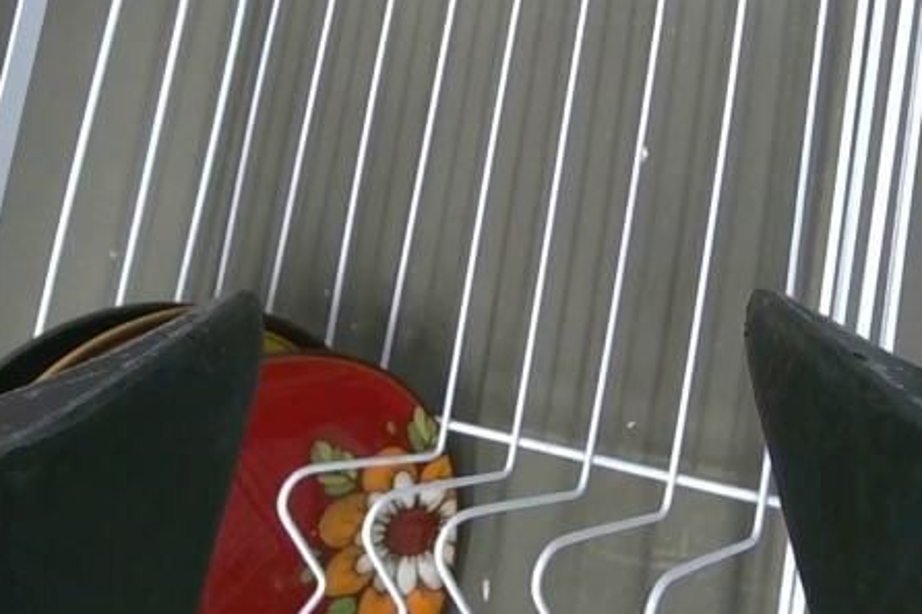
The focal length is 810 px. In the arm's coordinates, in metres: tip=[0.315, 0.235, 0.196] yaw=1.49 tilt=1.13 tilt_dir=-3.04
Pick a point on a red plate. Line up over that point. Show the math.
Red plate: at (323, 408)
Spot straight below the gripper: (669, 346)
Gap right in the picture: about -0.108 m
Gap up in the picture: about -0.024 m
Picture right, in the arm's axes = (cos(yaw), sin(yaw)) = (cos(1.49), sin(1.49)) = (0.081, 0.997)
Picture up, in the arm's axes = (-sin(yaw), cos(yaw)) = (-0.997, 0.081)
Move = gap right * picture right + gap up * picture up = -0.108 * (0.081, 0.997) + (-0.024) * (-0.997, 0.081) = (0.015, -0.110) m
Goal = tip + move = (0.315, 0.235) + (0.015, -0.110) = (0.330, 0.125) m
Distance to move = sqrt(0.015^2 + (-0.110)^2) = 0.111 m
Lined up to begin with (within 0.02 m)? 0.111 >= 0.02, so no
